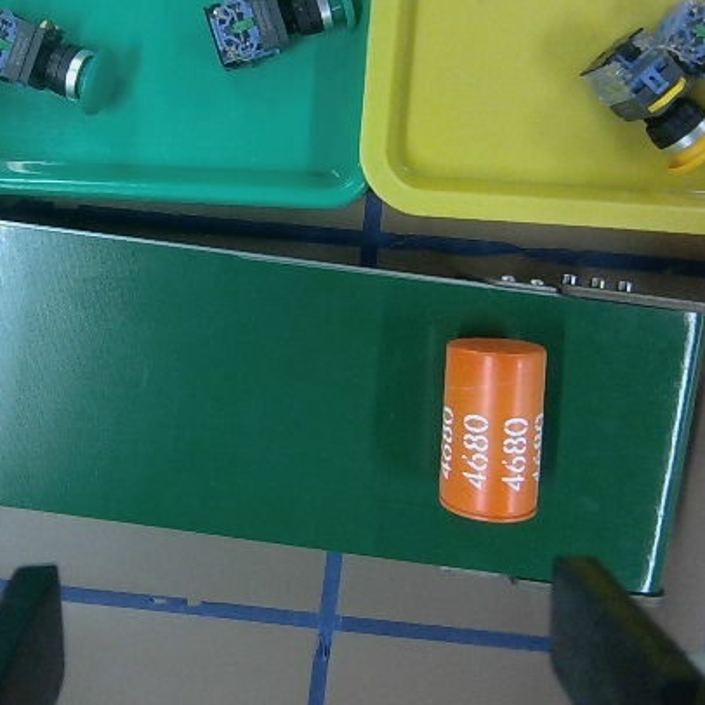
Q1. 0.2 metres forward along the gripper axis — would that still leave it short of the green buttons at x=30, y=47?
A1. yes

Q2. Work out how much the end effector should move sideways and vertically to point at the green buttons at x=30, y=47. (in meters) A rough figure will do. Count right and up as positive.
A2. -0.13, +0.16

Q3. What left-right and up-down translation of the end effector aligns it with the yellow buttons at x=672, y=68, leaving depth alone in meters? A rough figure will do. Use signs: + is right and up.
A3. +0.22, +0.14

